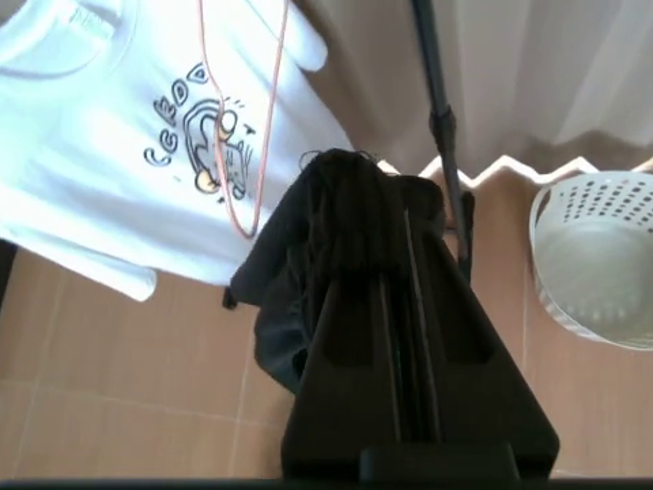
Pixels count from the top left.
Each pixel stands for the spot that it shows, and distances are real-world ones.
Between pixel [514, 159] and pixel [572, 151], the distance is 197 mm.
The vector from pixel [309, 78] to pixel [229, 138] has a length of 212 mm.
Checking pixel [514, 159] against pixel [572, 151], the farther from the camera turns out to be pixel [514, 159].
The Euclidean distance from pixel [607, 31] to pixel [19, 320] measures 2078 mm.
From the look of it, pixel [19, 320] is 1802 mm from the camera.
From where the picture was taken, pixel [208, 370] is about 1519 mm away.
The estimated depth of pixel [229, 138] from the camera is 783 mm.
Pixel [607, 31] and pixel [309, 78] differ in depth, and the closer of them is pixel [607, 31].
